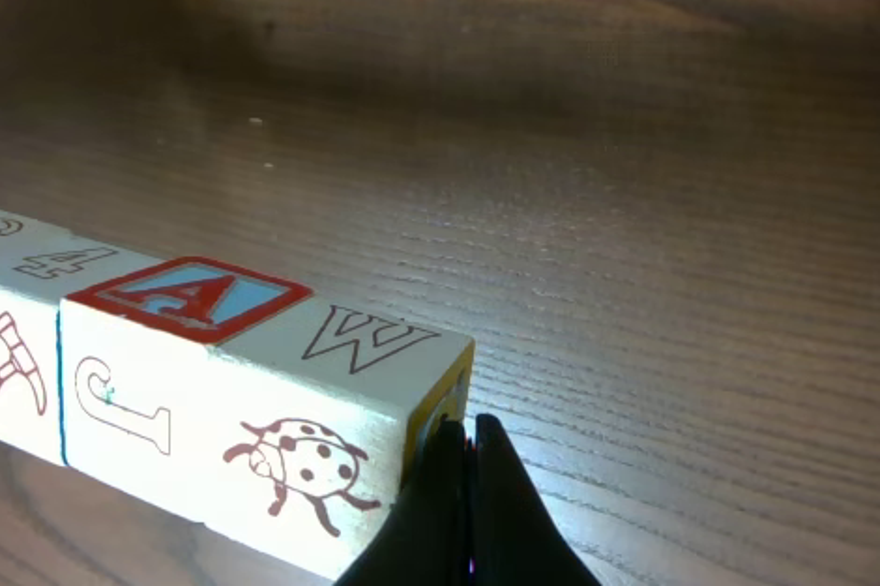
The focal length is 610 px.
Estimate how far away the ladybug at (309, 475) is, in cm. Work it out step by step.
True size ≈ 2.0 cm
Opposite edges: (250, 443), (370, 510)
Size in the image = √((370 - 250)² + (510 - 443)²) = 137 px
Distance from the camera = focal length · true size / size in the image = 610 · 2.0 / 137 = 8.9 cm
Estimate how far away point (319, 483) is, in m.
0.086
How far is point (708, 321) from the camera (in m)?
0.191
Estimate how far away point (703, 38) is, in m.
0.188
